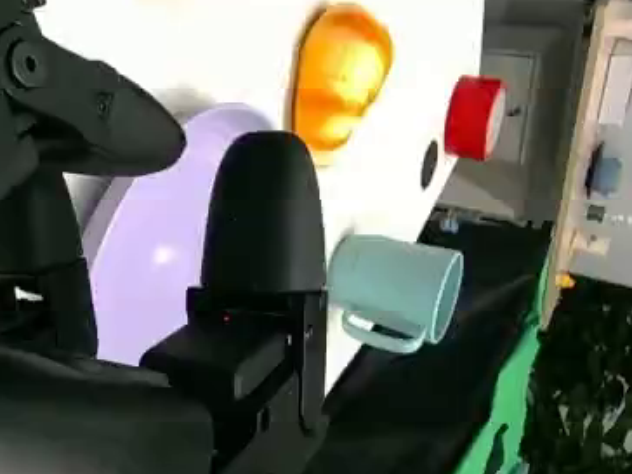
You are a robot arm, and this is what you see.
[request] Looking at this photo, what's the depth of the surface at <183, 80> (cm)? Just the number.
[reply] 33.1
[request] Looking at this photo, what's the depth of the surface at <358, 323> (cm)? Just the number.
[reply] 65.6
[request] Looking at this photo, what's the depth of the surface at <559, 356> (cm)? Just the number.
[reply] 381.7
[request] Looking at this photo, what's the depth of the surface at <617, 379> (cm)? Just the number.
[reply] 380.1
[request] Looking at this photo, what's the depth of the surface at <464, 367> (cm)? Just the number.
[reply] 108.0
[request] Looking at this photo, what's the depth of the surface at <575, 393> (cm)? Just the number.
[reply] 381.4
